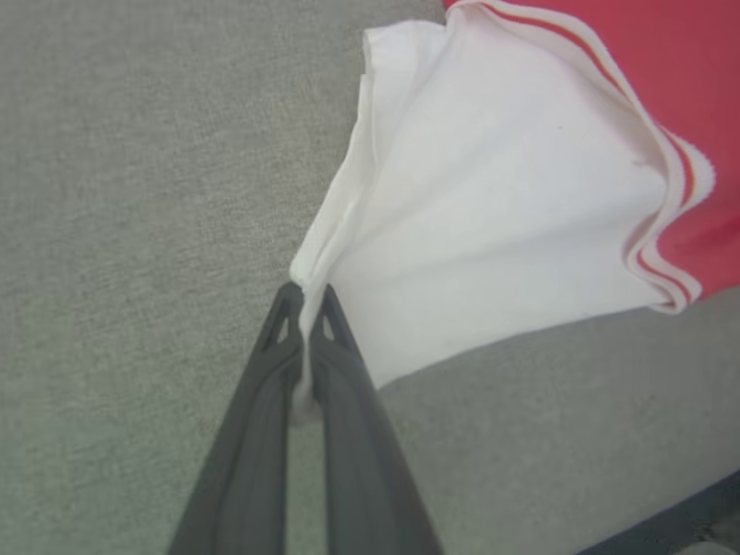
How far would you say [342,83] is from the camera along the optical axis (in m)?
0.159

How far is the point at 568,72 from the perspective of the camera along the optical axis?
17.1cm

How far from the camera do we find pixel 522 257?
0.151m

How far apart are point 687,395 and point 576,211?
0.274 ft

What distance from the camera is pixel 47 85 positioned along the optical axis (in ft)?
0.478

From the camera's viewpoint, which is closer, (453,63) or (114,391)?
(114,391)

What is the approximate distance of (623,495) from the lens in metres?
0.146

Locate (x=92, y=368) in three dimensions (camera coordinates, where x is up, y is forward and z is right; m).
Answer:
(-0.033, 0.124, -0.100)

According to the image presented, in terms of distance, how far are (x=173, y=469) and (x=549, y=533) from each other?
134 mm

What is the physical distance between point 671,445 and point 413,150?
147 mm

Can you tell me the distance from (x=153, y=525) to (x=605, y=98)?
0.245 meters

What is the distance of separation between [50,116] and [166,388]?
13.0 centimetres

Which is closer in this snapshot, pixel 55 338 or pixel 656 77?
pixel 55 338

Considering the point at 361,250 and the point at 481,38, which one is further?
the point at 481,38

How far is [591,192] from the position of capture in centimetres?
15.6

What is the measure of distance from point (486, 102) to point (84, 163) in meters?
0.167

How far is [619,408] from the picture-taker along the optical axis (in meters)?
0.153

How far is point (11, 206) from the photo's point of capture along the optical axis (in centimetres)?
13.1

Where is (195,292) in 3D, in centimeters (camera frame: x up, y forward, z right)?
(-0.6, 13.3, -6.5)

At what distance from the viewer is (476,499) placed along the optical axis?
0.459 ft

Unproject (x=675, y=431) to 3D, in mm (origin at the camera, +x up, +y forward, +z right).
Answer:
(-58, 154, 115)
